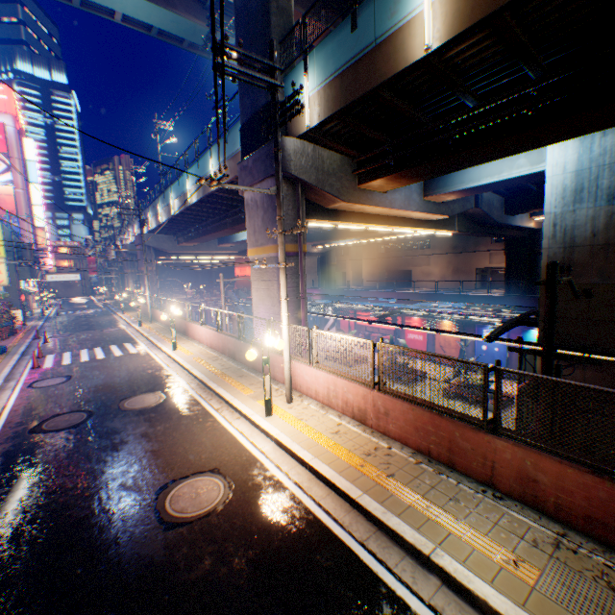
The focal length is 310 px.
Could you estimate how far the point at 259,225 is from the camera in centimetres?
1410

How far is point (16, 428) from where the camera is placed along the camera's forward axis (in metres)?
8.85

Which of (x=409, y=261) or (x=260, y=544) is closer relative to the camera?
(x=260, y=544)

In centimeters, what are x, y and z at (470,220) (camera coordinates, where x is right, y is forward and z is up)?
(1289, 2433, 688)

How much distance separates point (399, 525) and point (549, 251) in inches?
546

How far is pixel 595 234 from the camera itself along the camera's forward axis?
12.2 meters

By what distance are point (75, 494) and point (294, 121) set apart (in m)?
13.6

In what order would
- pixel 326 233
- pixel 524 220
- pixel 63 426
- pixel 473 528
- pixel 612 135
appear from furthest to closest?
pixel 326 233 → pixel 524 220 → pixel 612 135 → pixel 63 426 → pixel 473 528

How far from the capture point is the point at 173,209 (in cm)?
2758

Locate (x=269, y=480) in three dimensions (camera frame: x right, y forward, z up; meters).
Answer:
(-0.76, 6.20, -3.49)

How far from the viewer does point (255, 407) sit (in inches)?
357

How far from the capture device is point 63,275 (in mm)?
70750

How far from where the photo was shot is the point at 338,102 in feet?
34.3

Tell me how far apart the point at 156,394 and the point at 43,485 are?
4.67 meters

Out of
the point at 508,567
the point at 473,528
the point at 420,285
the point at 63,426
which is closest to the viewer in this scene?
the point at 508,567

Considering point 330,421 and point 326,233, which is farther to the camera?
point 326,233

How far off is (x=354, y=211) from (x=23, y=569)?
16526 millimetres

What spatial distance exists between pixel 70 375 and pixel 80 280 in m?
73.8

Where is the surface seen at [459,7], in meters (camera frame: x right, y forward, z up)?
(3.54, 7.15, 6.98)

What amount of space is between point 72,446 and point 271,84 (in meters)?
10.6

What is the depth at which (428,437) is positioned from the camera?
6.32 metres

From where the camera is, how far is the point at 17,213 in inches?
1836

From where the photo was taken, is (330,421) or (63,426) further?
(63,426)
